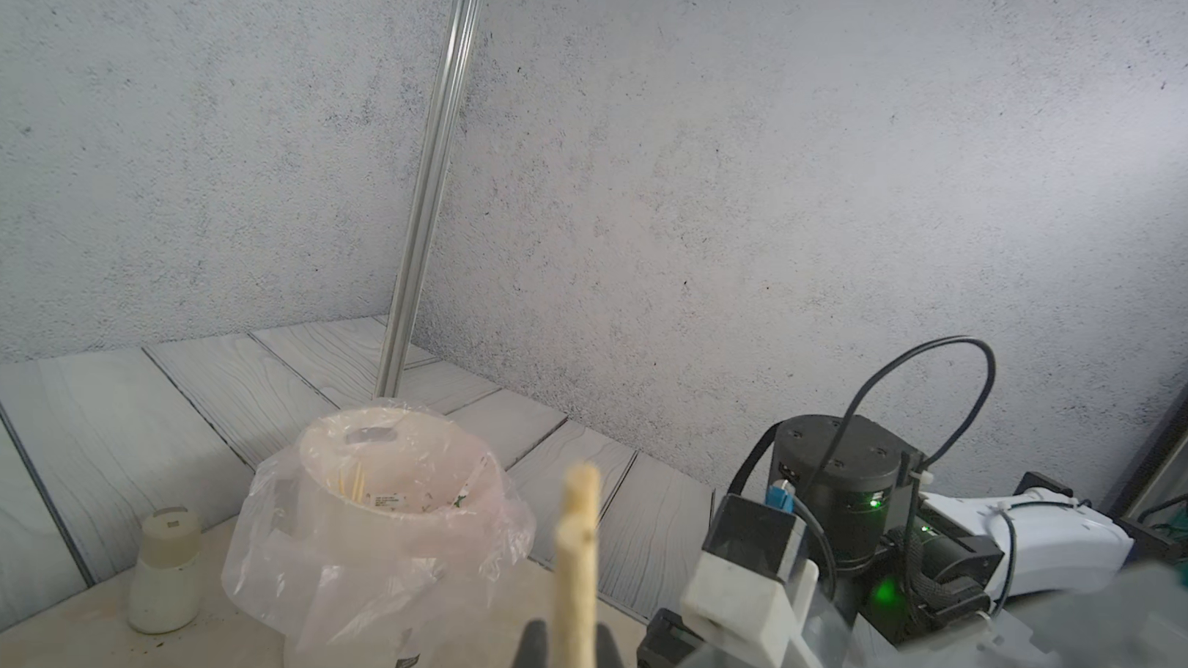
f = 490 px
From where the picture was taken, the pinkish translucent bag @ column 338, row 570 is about 37 centimeters away.
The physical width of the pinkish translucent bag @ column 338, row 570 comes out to 23 centimeters.
